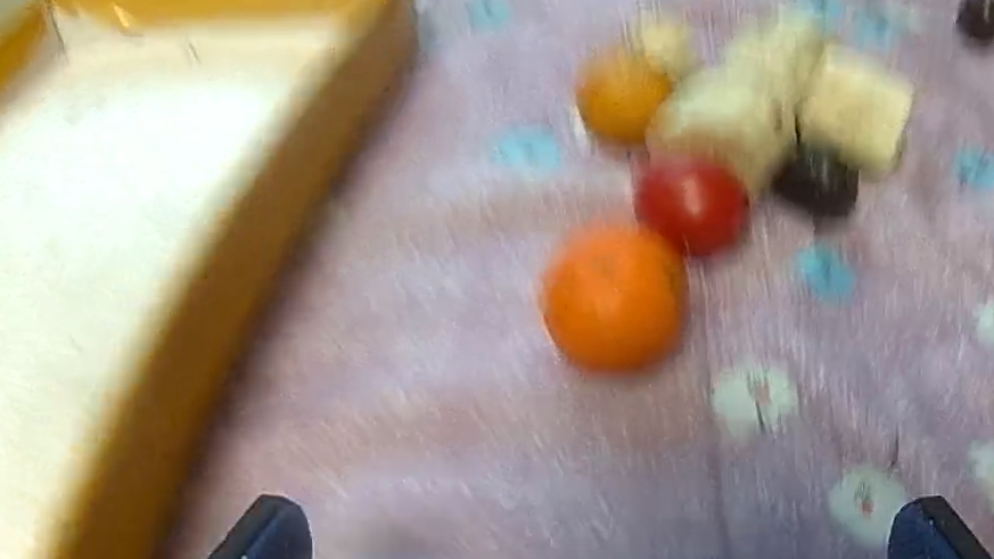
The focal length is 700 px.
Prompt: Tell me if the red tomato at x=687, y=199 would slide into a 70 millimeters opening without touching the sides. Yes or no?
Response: Yes

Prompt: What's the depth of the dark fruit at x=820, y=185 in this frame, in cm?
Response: 19.3 centimeters

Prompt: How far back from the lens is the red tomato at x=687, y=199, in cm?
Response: 18.0 centimeters

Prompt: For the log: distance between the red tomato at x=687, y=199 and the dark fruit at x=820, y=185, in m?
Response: 0.044 meters

